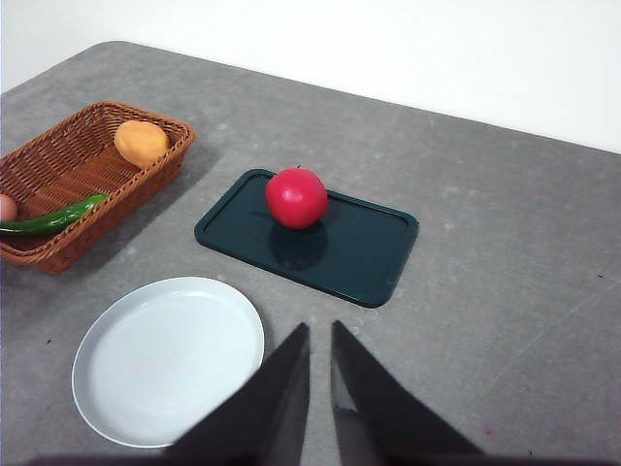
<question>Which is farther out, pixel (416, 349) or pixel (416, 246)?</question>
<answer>pixel (416, 246)</answer>
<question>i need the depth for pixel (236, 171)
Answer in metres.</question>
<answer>0.665</answer>
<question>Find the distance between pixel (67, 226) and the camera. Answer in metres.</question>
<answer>0.539</answer>
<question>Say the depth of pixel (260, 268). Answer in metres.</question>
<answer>0.536</answer>
